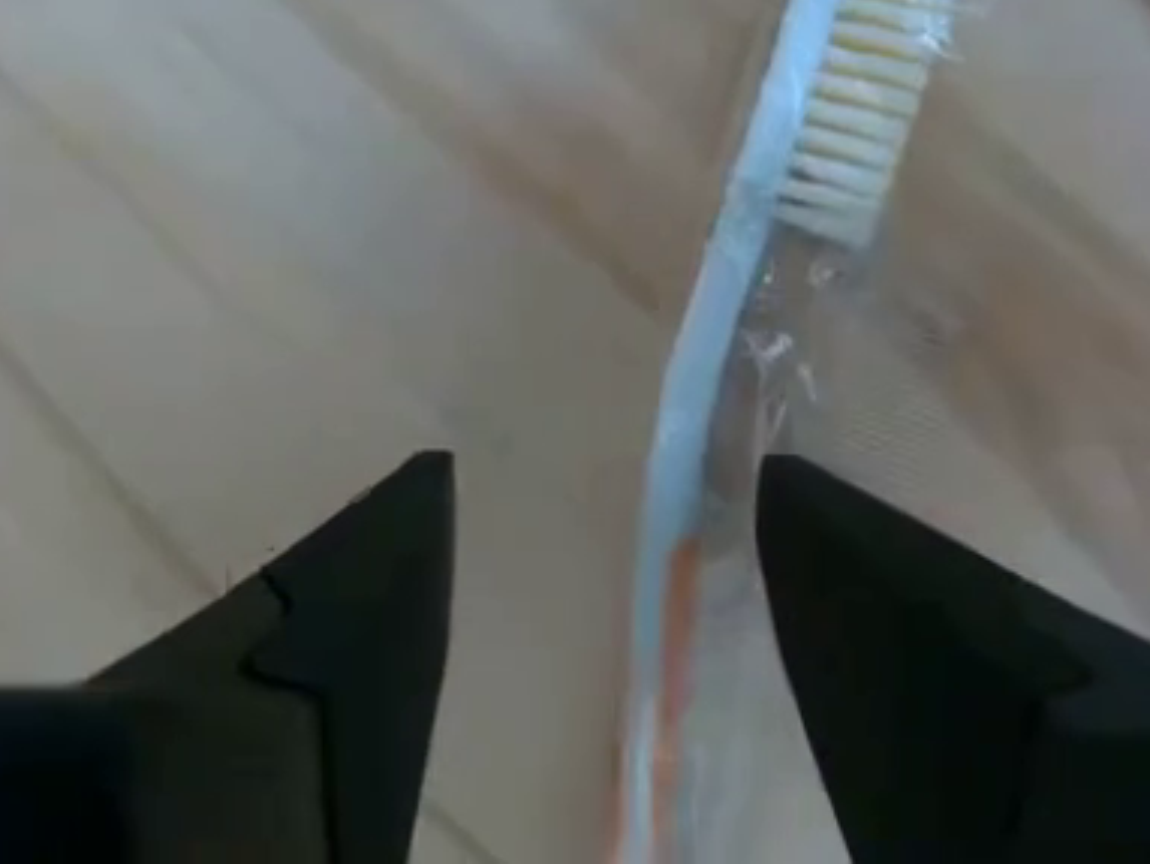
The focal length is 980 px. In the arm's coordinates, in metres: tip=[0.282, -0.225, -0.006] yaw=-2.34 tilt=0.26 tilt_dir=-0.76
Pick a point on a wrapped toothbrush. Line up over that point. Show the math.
Wrapped toothbrush: pixel (754, 296)
Going straight down, the gripper lands at: (605, 479)
Gap right in the picture ≈ 0.017 m
Gap up in the picture ≈ 0.022 m
Picture right, in the arm's axes = (cos(yaw), sin(yaw)) = (cos(-2.34), sin(-2.34)) = (-0.696, -0.718)
Picture up, in the arm's axes = (-sin(yaw), cos(yaw)) = (0.718, -0.696)
Move = gap right × picture right + gap up × picture up = 0.017 × (-0.696, -0.718) + 0.022 × (0.718, -0.696) = (0.004, -0.028) m
Target = tip + move = (0.282, -0.225) + (0.004, -0.028) = (0.286, -0.253) m
Length of the move = √(0.004² + (-0.028)²) = 0.028 m
Lined up before the move (within 0.02 m)? 0.028 ≥ 0.02, so no
